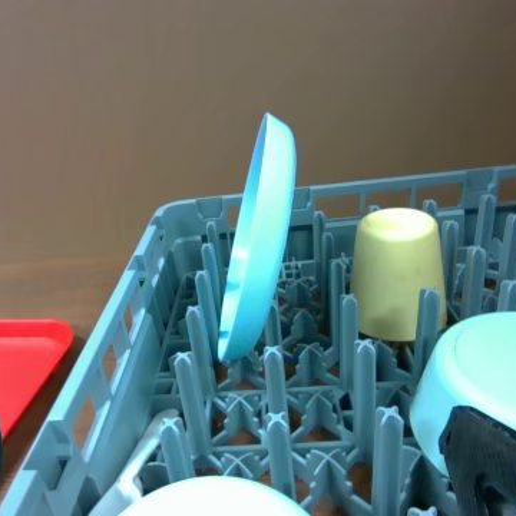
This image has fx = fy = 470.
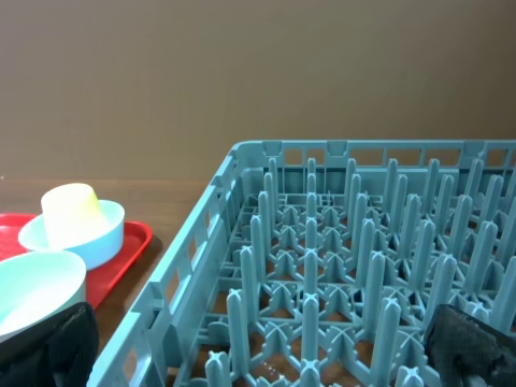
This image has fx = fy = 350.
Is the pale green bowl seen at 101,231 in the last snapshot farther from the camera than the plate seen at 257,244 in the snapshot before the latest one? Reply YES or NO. YES.
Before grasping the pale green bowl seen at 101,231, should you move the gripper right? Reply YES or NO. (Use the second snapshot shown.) NO.
